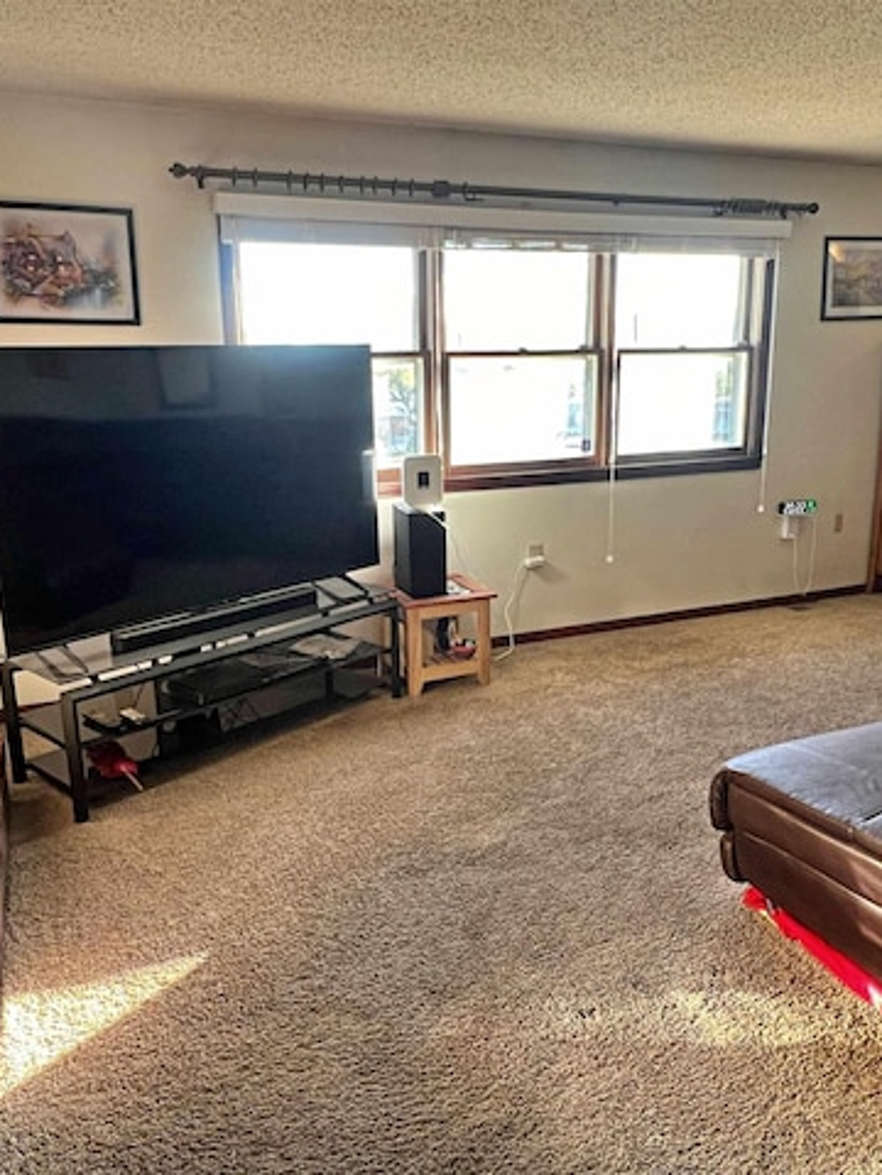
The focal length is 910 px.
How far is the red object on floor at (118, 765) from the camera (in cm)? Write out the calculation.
Edges: (86, 745), (142, 789)
Physical size ≈ 23.5 cm
Size in pixels = √((142 - 86)² + (789 - 745)²) = 71 px
Distance = focal length × physical size / size in pixels = 910 × 23.5 / 71 = 301.2 cm
